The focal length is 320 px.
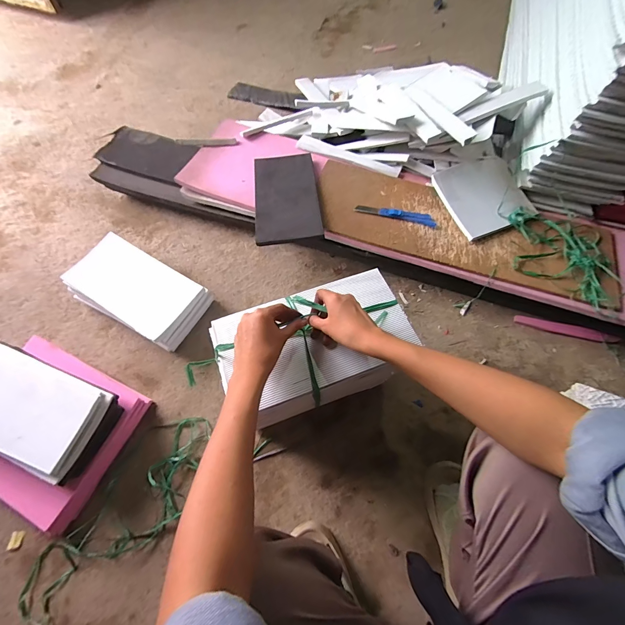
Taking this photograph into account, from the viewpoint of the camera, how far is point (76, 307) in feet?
2.543

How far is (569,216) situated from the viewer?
78.0cm

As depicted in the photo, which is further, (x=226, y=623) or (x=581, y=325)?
(x=581, y=325)

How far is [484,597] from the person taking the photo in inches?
13.67

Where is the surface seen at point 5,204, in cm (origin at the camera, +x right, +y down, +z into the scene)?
(-88.5, -31.3, 92.9)

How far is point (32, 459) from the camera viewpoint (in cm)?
52.0

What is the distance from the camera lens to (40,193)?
36.88 inches

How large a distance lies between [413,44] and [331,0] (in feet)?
1.450

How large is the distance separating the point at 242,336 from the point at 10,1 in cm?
199.6

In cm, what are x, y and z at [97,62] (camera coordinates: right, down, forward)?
(-80.4, -93.4, 120.4)

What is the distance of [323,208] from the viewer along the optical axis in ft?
2.583

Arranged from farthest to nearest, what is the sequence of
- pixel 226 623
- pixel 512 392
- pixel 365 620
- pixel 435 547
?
pixel 435 547, pixel 365 620, pixel 512 392, pixel 226 623

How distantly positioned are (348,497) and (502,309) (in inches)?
21.82

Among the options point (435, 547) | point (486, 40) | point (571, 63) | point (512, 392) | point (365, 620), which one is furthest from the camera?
point (486, 40)

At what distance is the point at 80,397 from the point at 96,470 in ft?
0.472

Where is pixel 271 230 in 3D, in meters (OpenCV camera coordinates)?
(-0.092, -0.184, 0.726)

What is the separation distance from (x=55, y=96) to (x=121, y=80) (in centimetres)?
23.3

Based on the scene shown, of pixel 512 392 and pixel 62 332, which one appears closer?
pixel 512 392

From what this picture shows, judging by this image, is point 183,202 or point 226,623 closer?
point 226,623

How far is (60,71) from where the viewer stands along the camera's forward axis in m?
1.185

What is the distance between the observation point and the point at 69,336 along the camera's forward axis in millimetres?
742

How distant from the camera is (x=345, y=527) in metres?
0.586

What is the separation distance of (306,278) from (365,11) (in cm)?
128.3
